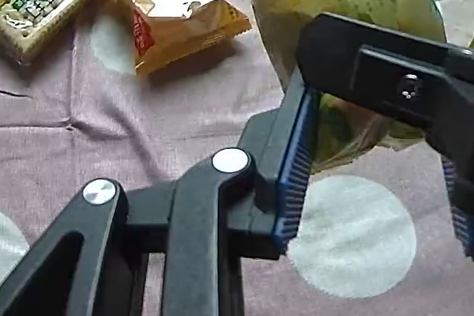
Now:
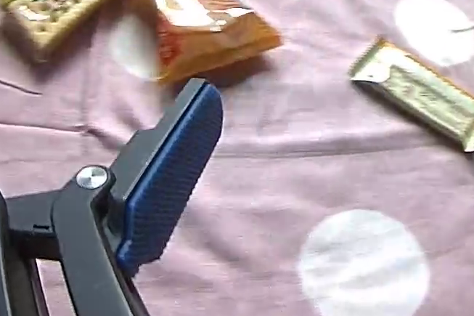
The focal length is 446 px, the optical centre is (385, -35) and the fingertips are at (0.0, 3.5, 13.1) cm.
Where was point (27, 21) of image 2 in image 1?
[10, 29]
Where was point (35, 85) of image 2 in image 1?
[21, 88]
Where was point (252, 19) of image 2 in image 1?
[221, 5]
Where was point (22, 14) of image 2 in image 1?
[5, 23]
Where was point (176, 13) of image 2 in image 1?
[148, 7]
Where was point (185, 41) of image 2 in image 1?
[158, 32]
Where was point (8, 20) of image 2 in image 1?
out of view
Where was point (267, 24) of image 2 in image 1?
[236, 9]
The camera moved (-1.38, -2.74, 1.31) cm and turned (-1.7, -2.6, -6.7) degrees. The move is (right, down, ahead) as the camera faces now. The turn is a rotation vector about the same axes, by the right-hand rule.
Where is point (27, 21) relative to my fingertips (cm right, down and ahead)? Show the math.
Same point in image 1: (10, 29)
Lens distortion: too large to triangulate
Estimated depth: about 20.3 cm
Right of the camera: about -21.7 cm
Down from the camera: about 3.4 cm
From the fingertips = (right, down, depth) - fingertips = (-21.7, 3.4, 20.3) - (0.0, 3.5, 13.1) = (-21.7, -0.1, 7.2) cm
Is that point where the fingertips would close? no
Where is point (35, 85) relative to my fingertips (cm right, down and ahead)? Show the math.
Same point in image 1: (21, 88)
Lens distortion: too large to triangulate
Estimated depth: about 19.4 cm
Right of the camera: about -20.5 cm
Down from the camera: about 7.0 cm
From the fingertips = (right, down, depth) - fingertips = (-20.5, 7.0, 19.4) - (0.0, 3.5, 13.1) = (-20.5, 3.5, 6.3) cm
Is that point where the fingertips would close? no
